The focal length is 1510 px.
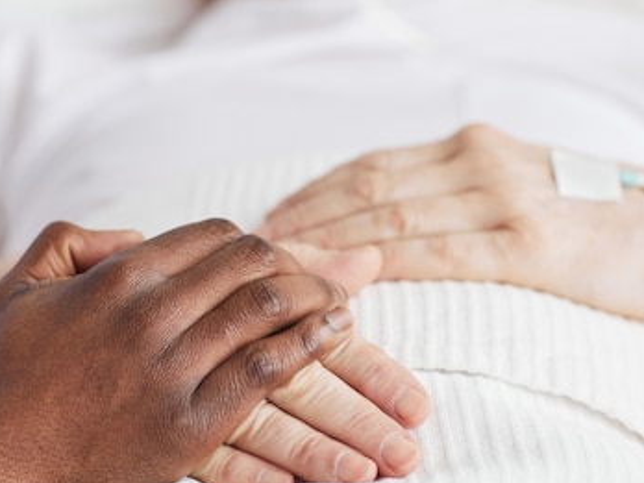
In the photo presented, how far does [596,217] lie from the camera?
0.98 m

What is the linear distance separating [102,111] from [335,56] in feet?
0.69

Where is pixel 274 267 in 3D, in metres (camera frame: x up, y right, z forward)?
(-0.01, -0.03, 0.82)

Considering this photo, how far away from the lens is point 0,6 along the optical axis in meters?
1.47

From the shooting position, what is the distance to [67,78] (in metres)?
1.34

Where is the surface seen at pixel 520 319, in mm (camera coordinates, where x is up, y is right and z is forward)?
(-46, 117, 892)

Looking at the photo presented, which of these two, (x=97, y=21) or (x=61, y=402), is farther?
(x=97, y=21)

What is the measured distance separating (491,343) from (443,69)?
463 mm

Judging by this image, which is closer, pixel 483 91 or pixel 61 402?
pixel 61 402

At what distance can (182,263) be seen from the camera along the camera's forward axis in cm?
81

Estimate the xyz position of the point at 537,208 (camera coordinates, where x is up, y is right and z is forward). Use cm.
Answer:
(2, 14, 98)

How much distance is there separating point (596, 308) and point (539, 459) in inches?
8.0

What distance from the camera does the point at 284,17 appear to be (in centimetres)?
139

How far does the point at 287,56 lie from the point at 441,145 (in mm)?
314

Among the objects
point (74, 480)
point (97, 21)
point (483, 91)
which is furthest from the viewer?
point (97, 21)

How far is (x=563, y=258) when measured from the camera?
94 centimetres

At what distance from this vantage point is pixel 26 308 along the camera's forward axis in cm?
80

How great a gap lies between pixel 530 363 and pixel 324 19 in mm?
606

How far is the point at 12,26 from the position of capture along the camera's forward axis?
4.58 ft

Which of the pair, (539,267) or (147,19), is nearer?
(539,267)

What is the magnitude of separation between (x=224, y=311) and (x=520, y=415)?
17 cm

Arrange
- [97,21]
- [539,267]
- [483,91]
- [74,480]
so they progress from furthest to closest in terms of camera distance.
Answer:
[97,21] > [483,91] > [539,267] > [74,480]

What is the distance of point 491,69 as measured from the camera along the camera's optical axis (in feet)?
4.27
